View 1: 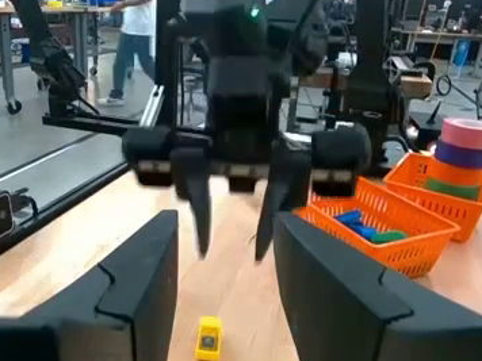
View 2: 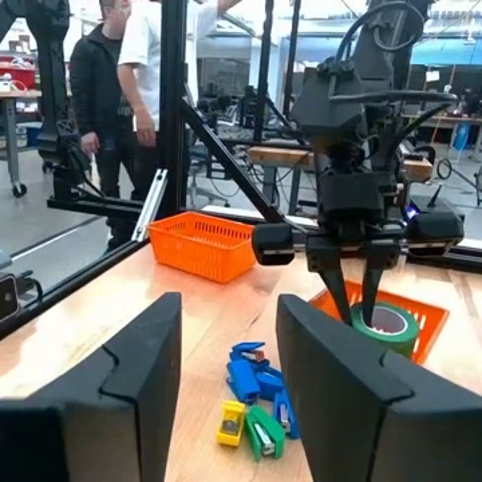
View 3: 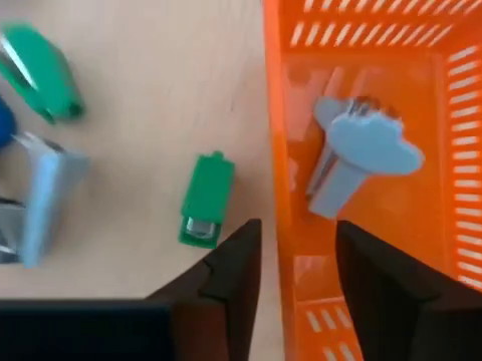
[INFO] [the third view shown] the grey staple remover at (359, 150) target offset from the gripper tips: 24 mm to the right; 21 mm up; 30 mm forward
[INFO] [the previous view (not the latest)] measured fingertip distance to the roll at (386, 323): 338 mm
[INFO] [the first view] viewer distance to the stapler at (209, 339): 327 mm
